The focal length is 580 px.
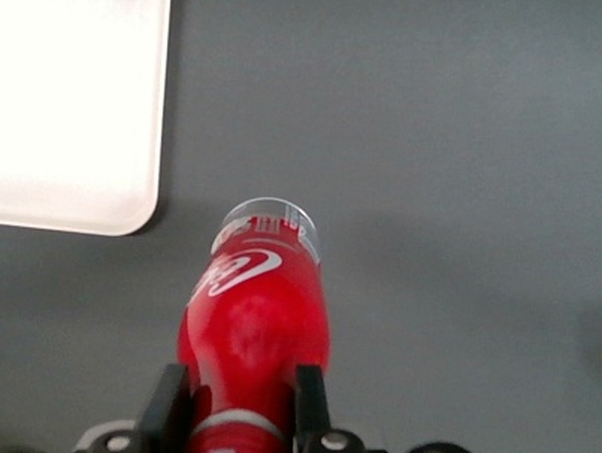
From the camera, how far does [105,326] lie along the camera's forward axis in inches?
18.22

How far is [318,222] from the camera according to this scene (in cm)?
45.1

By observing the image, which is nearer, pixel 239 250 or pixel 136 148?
pixel 239 250

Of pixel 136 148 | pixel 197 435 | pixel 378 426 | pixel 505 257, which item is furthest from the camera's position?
pixel 378 426

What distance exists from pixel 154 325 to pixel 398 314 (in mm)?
198

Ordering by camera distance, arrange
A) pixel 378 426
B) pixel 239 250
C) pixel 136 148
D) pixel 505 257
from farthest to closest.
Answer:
pixel 378 426 > pixel 505 257 > pixel 136 148 > pixel 239 250

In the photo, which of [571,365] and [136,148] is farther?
[571,365]

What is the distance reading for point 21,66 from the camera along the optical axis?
40.8 cm

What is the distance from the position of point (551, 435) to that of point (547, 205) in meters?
0.205

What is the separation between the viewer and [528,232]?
1.522 feet

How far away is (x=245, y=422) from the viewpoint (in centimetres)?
13.2

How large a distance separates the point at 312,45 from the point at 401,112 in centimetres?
8.3

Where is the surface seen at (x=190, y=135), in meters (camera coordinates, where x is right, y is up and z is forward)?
(-0.084, 0.069, 0.428)

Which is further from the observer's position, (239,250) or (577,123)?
(577,123)

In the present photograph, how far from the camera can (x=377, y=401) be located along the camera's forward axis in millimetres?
494

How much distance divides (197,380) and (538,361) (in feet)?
1.365

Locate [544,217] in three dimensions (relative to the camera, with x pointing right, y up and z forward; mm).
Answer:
(191, 7, 462)

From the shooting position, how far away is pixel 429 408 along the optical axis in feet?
1.636

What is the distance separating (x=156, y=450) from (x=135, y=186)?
34.1 cm

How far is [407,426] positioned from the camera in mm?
502

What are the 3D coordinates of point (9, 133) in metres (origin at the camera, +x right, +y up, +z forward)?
(-0.220, 0.070, 0.419)

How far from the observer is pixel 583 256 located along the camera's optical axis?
472 millimetres

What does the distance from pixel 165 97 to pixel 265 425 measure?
333 millimetres
